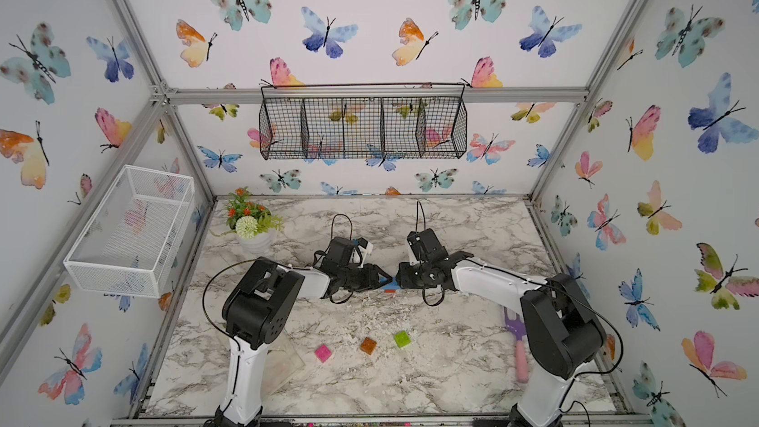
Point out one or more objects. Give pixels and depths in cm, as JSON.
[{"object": "orange lego brick", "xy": [368, 345], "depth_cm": 87.5}, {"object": "pink lego brick", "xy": [323, 353], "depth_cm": 86.3}, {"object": "white mesh basket", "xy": [139, 225], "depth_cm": 89.4}, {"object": "green lego brick", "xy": [402, 339], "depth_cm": 89.1}, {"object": "black wire basket", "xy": [361, 120], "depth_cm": 99.1}, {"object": "flower plant white pot", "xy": [253, 223], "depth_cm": 93.9}]
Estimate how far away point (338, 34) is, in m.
0.851
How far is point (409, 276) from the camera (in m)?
0.860
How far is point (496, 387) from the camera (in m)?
0.832
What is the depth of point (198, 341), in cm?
90.3
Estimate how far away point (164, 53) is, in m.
0.882
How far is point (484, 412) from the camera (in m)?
0.799
